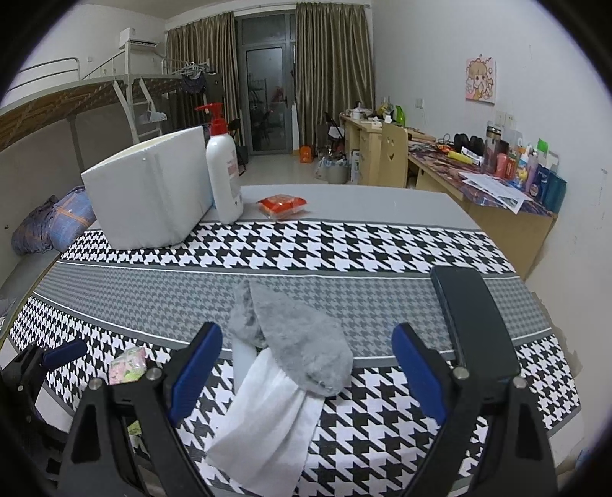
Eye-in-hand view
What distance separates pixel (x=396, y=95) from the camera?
about 2088 millimeters
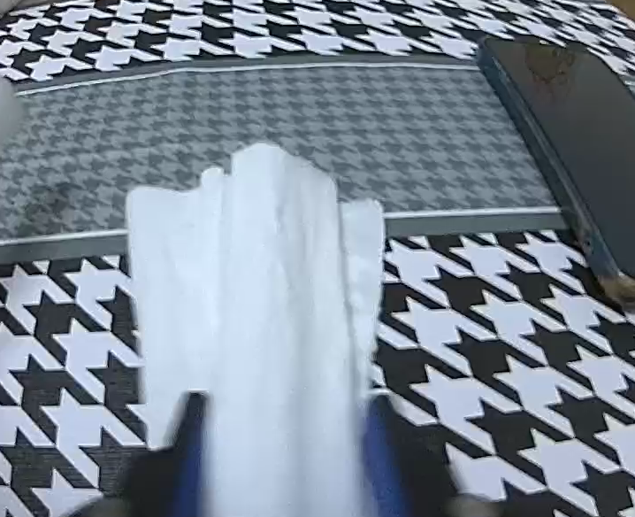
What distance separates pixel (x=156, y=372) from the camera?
about 128 millimeters
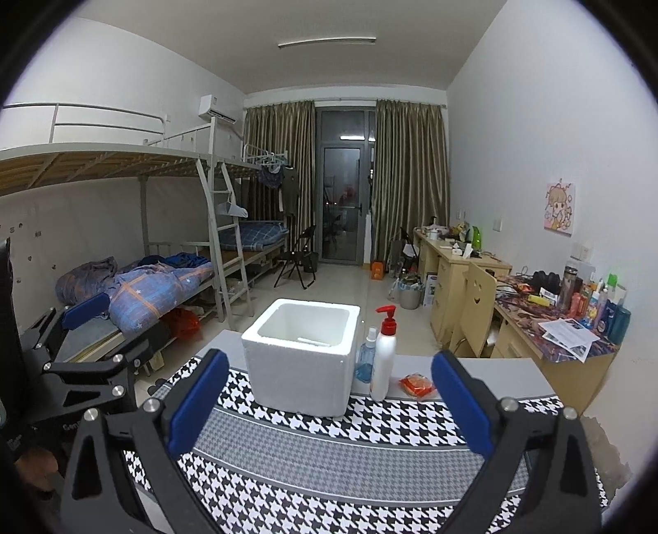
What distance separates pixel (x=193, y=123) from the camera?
about 2497 millimeters
